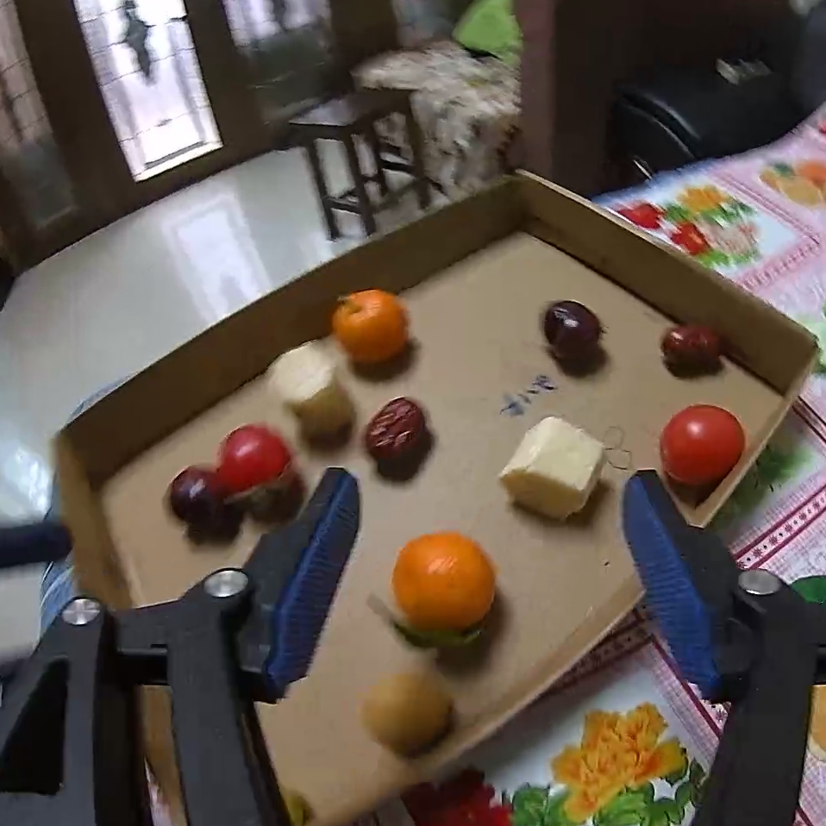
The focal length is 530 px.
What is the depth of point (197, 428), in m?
0.233
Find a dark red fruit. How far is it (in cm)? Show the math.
Pixel: (572, 328)
Endpoints: (572, 301), (572, 362)
Size in the image = 362 - 301 = 61 px
Real size ≈ 2.8 cm
Distance = focal length · real size / size in the image = 530 · 2.8 / 61 = 24.3 cm
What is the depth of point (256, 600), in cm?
7.4
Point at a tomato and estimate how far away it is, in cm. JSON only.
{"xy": [701, 441], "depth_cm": 18.4}
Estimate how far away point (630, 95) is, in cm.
123.0
